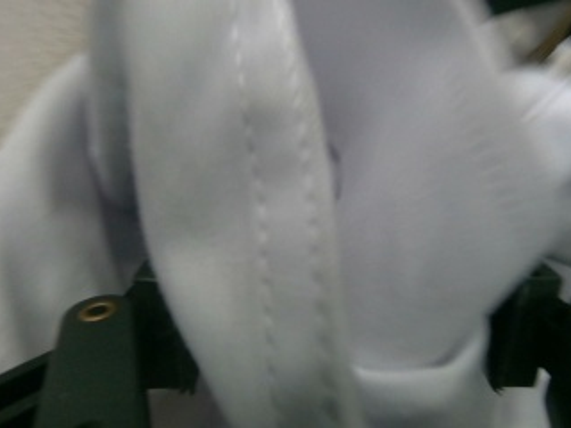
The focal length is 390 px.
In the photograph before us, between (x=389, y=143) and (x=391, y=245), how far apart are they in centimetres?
2.2

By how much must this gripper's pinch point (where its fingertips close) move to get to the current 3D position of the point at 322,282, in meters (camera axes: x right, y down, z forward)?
(-0.004, 0.005, -0.045)

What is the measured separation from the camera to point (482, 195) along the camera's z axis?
79mm

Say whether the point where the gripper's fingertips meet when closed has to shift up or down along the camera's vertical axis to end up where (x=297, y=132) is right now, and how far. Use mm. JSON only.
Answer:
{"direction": "up", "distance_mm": 23}

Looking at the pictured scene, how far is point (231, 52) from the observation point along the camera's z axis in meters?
0.07

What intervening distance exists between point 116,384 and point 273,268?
31 millimetres

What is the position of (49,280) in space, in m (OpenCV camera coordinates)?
(-0.065, 0.019, 0.107)

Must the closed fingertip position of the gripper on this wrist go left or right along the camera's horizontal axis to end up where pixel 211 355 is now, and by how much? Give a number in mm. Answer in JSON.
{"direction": "left", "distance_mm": 24}

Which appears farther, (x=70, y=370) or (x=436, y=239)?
(x=436, y=239)

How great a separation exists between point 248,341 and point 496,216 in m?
0.06

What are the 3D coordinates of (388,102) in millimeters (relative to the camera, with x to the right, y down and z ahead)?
(23, -25, 86)

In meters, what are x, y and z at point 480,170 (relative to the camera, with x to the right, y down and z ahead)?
(0.040, -0.009, 0.079)

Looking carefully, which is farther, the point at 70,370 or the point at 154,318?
the point at 154,318

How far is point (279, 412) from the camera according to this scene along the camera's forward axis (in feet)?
0.23

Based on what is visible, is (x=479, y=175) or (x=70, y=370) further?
(x=479, y=175)

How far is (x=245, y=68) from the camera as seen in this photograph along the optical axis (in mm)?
74

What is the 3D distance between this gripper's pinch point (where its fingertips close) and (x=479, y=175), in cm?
4.8

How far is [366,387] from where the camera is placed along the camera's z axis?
7.5 centimetres

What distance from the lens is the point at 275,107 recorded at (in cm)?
7.3

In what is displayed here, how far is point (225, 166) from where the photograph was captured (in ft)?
0.25

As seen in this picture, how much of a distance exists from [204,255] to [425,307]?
0.05m

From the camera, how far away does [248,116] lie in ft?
0.24

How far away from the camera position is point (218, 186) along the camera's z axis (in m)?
0.08

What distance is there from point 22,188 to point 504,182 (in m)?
0.12

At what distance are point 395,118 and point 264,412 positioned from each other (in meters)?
0.07
